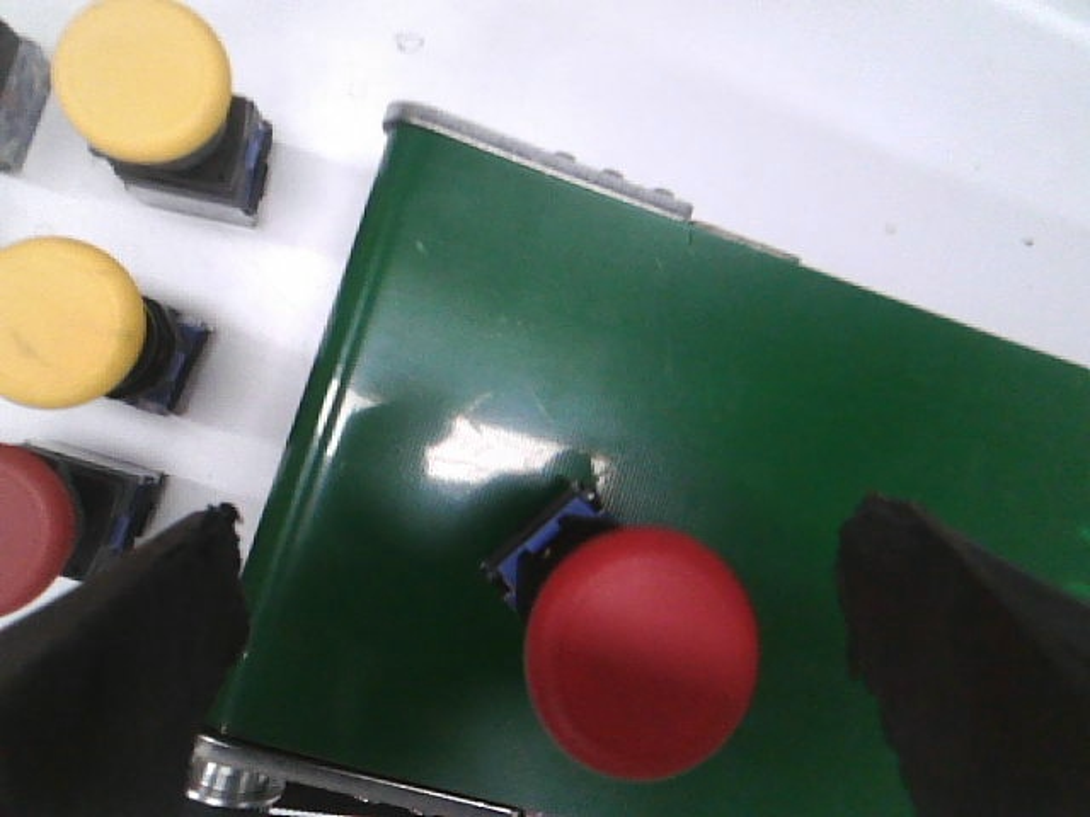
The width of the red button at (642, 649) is 4 cm.
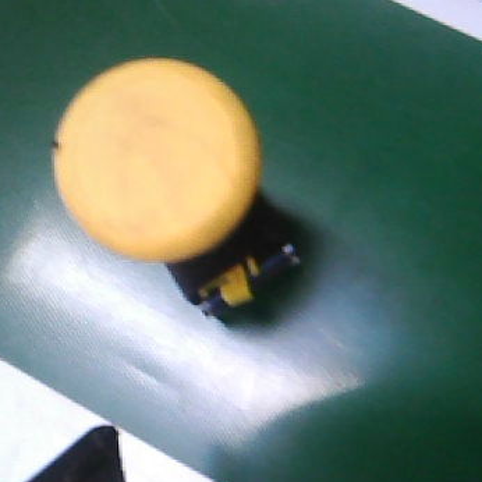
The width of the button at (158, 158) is 3 cm.
